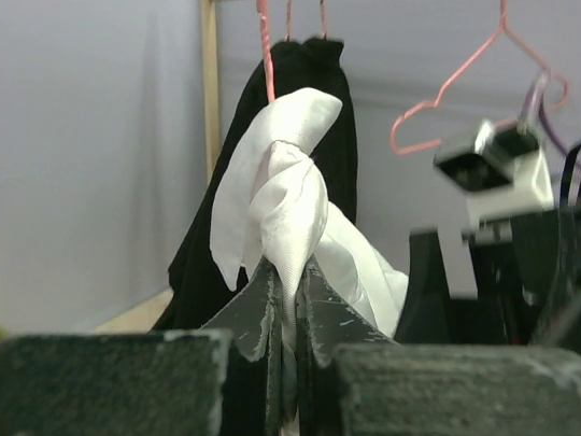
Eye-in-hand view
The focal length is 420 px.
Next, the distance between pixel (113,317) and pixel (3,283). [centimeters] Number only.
22.6

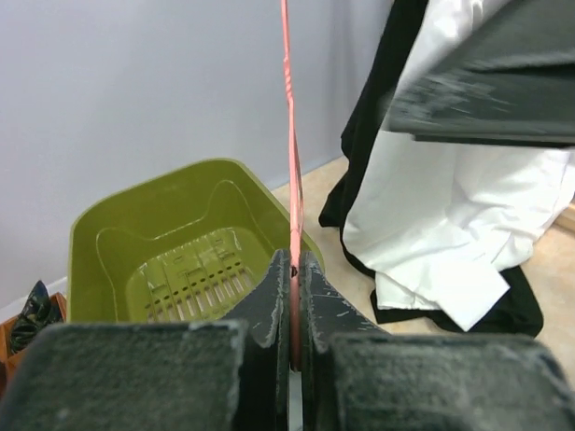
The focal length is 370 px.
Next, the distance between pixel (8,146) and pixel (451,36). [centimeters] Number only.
64.0

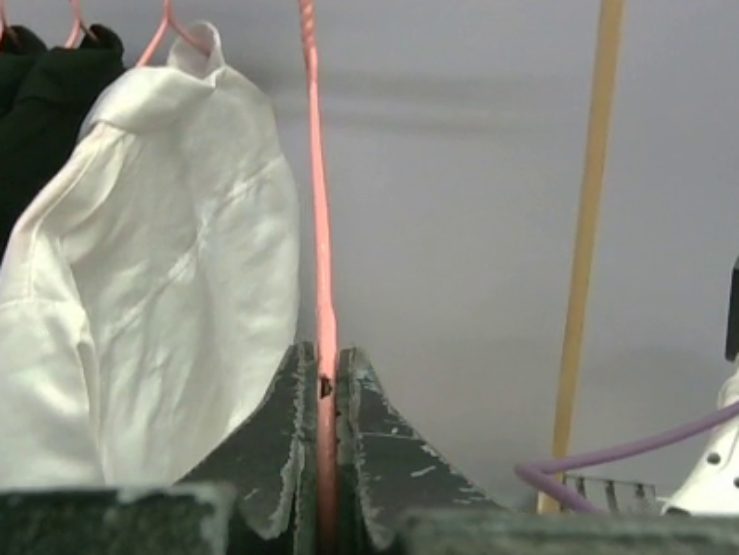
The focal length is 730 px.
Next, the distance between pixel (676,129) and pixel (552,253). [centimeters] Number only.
15.2

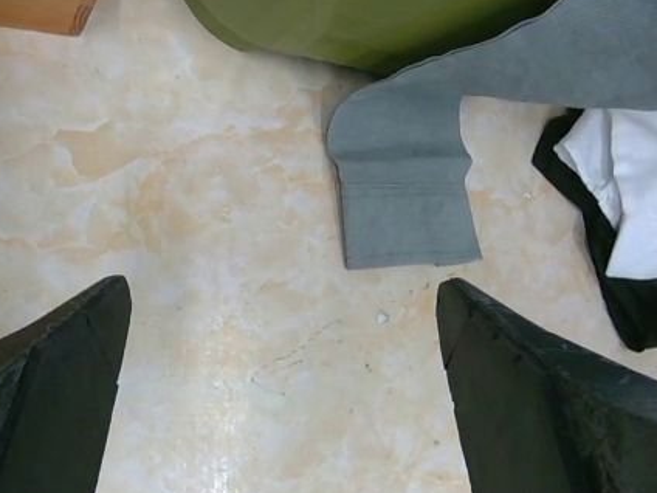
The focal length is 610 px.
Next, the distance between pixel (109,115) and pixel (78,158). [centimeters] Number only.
3.0

